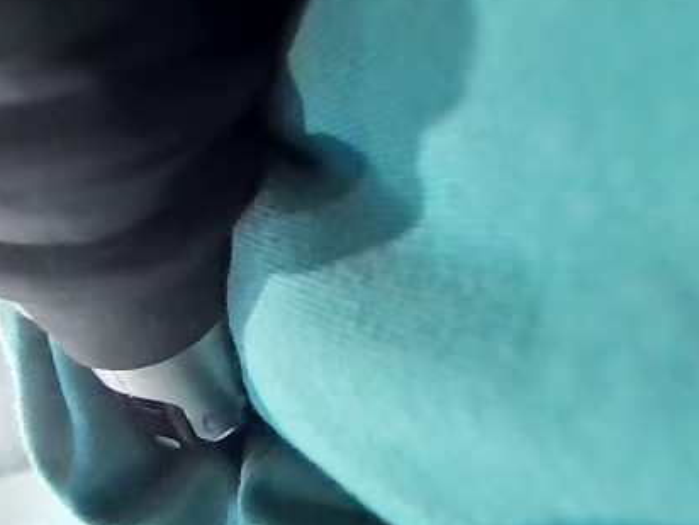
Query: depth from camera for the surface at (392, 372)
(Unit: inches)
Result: approx. 2.6 inches
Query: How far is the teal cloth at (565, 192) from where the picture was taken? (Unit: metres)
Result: approx. 0.052 metres
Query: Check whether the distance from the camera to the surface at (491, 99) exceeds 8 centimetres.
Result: no
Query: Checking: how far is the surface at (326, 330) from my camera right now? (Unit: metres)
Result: approx. 0.070 metres
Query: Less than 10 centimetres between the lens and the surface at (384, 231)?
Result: yes
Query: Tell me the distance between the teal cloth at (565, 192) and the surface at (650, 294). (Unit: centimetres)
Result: approx. 1.2 centimetres
